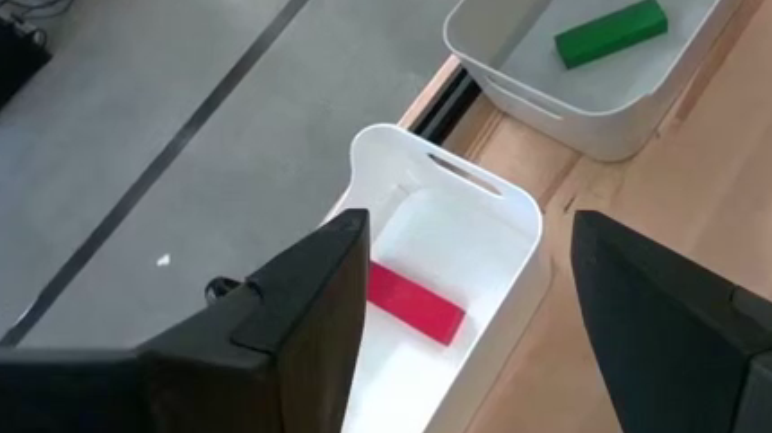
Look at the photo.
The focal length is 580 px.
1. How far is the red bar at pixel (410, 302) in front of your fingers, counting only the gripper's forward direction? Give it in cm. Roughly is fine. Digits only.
22
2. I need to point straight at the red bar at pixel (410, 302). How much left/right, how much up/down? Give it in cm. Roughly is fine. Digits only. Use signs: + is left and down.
[2, 17]
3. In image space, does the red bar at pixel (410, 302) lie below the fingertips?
yes
